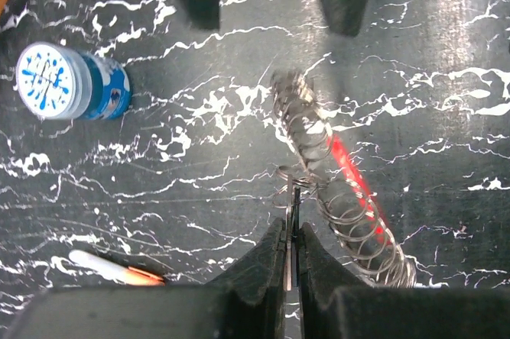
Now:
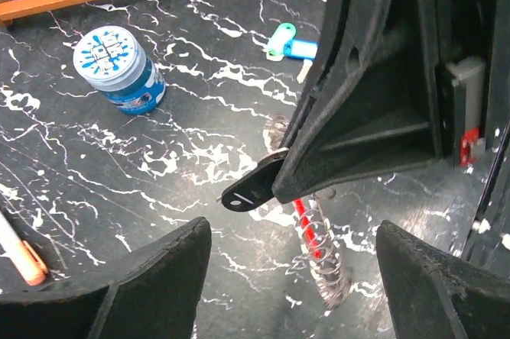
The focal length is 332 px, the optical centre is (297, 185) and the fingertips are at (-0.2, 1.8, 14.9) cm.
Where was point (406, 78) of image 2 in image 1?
out of view
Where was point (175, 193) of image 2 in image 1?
[206, 163]
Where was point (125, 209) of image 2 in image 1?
[177, 201]
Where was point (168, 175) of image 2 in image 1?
[188, 150]
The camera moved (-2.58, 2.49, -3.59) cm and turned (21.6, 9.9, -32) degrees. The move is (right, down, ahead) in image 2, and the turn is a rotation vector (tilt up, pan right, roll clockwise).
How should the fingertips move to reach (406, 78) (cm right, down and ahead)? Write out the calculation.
Match in image 1: out of view, so can't triangulate
Depth ≈ 13.2 cm
Right of the camera = (x − centre x) × depth / focal length = (406 − 297) × 13.2 / 332 = 4.3 cm
Down from the camera = (y − centre y) × depth / focal length = (78 − 185) × 13.2 / 332 = -4.3 cm
From the fingertips = (right, down, depth) − fingertips = (4.3, -4.3, 13.2) − (-0.2, 1.8, 14.9) = (4.5, -6.1, -1.7) cm
Between the fingers? no
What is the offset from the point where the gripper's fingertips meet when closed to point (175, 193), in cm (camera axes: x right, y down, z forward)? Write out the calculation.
Match in image 1: (206, 163)
Lens distortion: small
Corrected for the turn = (206, 163) rotated by (-21.6, -9.9, 32) degrees = (133, 221)
Disparity in x = 133 − 175 = -42 px
Pixels from centre = 133 − 297 = -164 px
Depth = (focal length × move right − pixels from centre × move ahead) / disparity = (332 × (-2.58) − (-164) × (-3.59)) / (-42) = (-856.56 − 588.76) / (-42) = -1445.32 / (-42) = 34.4 cm
Right of the camera = (x − centre x) × depth / focal length = (175 − 297) × 34.4 / 332 = -12.6 cm
Down from the camera = (y − centre y) × depth / focal length = (193 − 185) × 34.4 / 332 = 0.8 cm
From the fingertips = (right, down, depth) − fingertips = (-12.6, 0.8, 34.4) − (-0.2, 1.8, 14.9) = (-12.4, -1.0, 19.5) cm
Between the fingers? no
